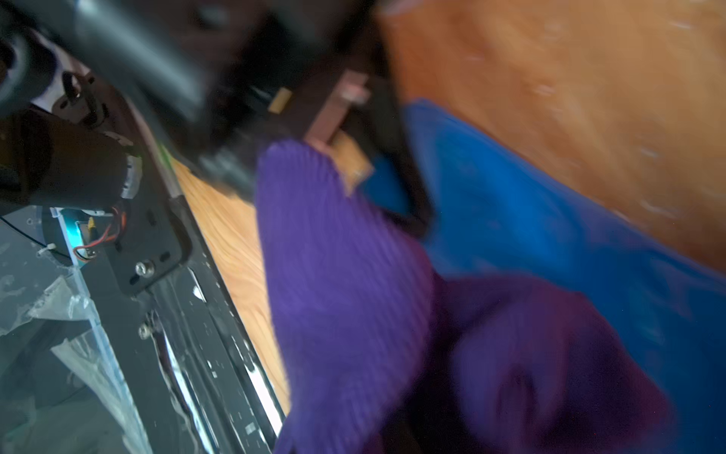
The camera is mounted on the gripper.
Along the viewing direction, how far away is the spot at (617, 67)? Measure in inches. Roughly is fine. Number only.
5
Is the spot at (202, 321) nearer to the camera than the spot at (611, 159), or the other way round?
spot at (611, 159)
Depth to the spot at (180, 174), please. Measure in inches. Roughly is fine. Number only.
8
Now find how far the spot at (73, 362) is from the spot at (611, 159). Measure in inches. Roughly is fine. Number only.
17
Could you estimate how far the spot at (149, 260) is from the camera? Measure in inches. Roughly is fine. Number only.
8
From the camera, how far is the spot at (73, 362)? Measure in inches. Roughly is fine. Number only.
9
